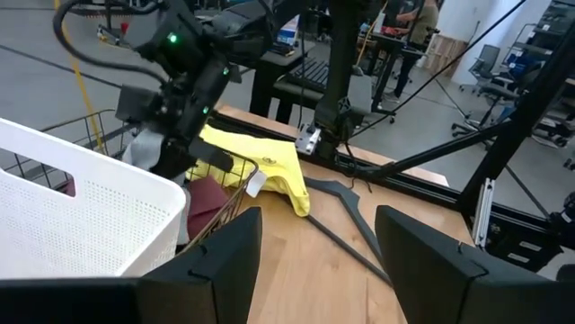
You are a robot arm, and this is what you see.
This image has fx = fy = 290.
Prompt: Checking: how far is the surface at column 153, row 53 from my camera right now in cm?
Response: The depth is 31.5 centimetres.

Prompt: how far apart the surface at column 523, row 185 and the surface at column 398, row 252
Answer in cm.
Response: ~385.4 centimetres

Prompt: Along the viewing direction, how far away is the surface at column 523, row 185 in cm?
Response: Somewhere near 305.6 centimetres.

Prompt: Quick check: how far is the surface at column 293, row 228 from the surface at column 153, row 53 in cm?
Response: roughly 35.2 centimetres

